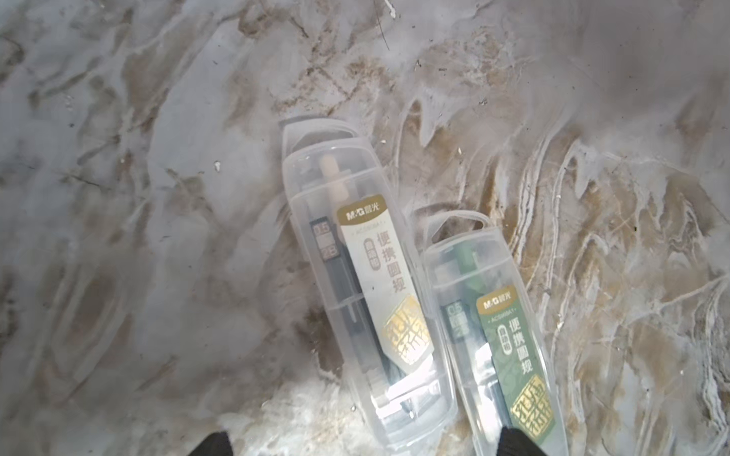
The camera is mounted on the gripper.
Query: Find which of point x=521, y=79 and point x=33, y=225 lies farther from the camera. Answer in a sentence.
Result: Point x=521, y=79 is more distant.
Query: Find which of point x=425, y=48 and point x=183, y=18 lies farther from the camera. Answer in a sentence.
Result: Point x=425, y=48 is more distant.
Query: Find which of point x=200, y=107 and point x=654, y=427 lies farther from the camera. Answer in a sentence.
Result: Point x=654, y=427 is more distant.
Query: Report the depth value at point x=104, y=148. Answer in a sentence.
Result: That's 5.6in.
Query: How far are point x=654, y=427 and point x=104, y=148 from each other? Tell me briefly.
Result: Best guess: 12.4in.
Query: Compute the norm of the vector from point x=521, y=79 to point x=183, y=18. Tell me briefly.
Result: roughly 6.5in
